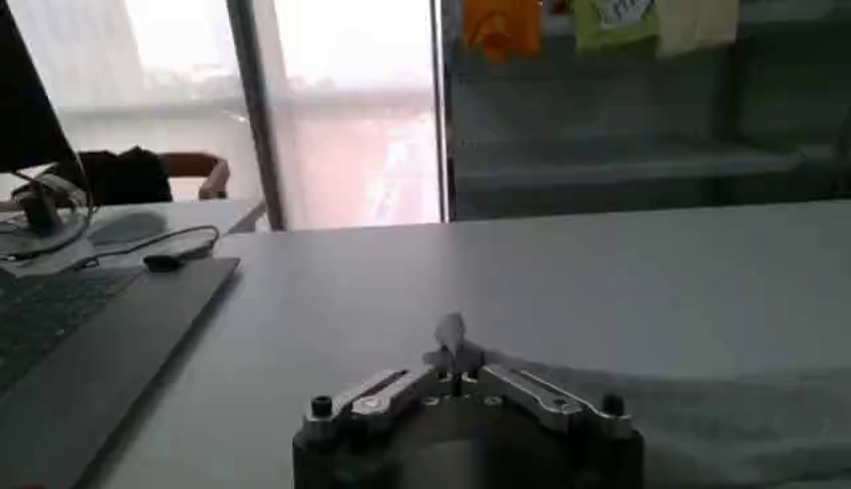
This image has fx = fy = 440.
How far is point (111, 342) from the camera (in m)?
0.36
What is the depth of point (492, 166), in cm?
120.2
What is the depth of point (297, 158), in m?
1.73
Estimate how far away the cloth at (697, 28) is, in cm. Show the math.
Real span ≈ 18.9 cm
Endpoints: (658, 28), (737, 28)
Span in the image = 737 - 658 = 79 px
Depth = focal length · real span / span in the image = 440 · 18.9 / 79 = 105.3 cm
